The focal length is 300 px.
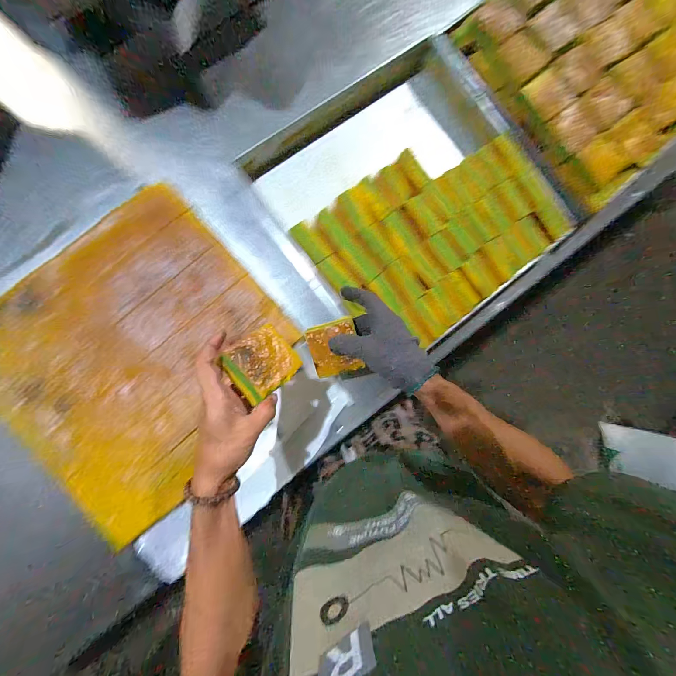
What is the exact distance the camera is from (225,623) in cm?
30.3

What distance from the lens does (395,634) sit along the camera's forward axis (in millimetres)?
204

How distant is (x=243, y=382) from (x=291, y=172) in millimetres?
423

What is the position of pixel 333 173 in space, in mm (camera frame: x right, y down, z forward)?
(-9, -326, 593)

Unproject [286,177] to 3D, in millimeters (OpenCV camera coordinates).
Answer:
(-95, -297, 554)

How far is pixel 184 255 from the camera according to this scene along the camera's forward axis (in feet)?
1.667

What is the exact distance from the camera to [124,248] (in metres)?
0.482

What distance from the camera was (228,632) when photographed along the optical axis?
303 mm

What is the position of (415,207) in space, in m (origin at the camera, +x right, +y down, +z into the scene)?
(0.132, -0.221, 0.507)

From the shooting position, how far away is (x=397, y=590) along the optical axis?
237 mm

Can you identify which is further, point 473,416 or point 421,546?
point 473,416

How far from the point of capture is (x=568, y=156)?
51.4 centimetres

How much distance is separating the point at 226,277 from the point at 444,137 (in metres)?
0.497

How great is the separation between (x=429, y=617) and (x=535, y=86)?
0.770 metres

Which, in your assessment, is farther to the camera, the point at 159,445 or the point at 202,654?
the point at 159,445

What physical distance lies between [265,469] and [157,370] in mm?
241

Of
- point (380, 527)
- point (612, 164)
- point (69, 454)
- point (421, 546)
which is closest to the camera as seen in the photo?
point (421, 546)

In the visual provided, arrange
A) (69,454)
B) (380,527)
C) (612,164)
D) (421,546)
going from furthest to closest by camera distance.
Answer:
(612,164) → (69,454) → (380,527) → (421,546)

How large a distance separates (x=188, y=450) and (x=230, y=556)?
239 mm

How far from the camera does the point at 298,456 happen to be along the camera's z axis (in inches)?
20.86

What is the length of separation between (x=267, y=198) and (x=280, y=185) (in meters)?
0.032

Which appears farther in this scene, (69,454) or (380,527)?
(69,454)

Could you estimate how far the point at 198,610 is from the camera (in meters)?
0.292
